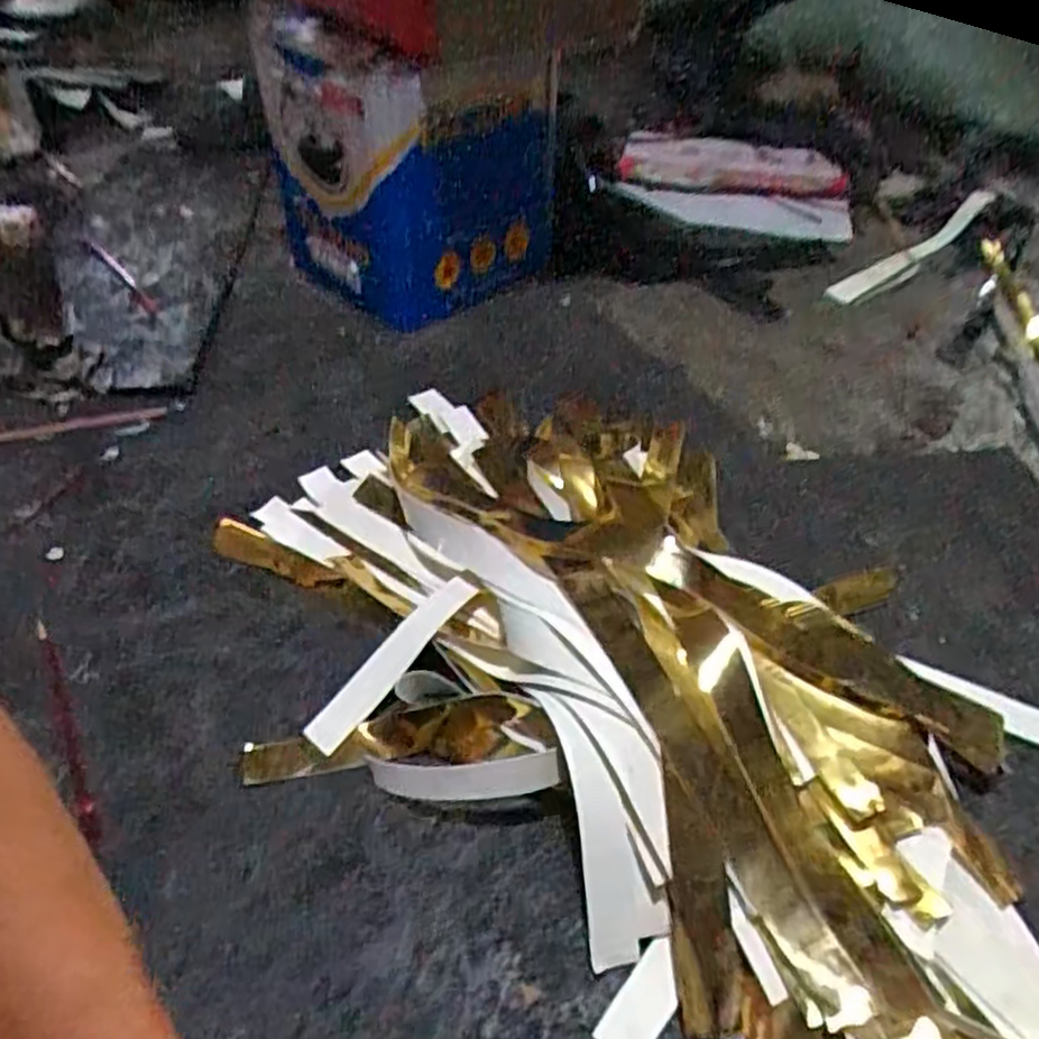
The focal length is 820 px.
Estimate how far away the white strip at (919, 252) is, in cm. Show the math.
Endpoints: (837, 304), (996, 198)
Physical size: about 24.2 cm
Size in the image = sqrt((996 - 837)^2 + (304 - 198)^2) = 191 px
Distance = focal length * physical size / size in the image = 820 * 24.2 / 191 = 103.9 cm
